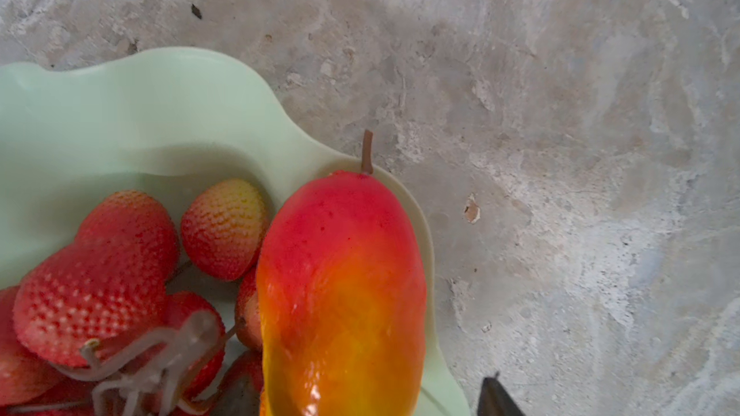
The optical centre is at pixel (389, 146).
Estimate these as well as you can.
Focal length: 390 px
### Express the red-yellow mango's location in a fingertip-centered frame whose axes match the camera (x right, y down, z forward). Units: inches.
(-0.3, -0.6, 0.3)

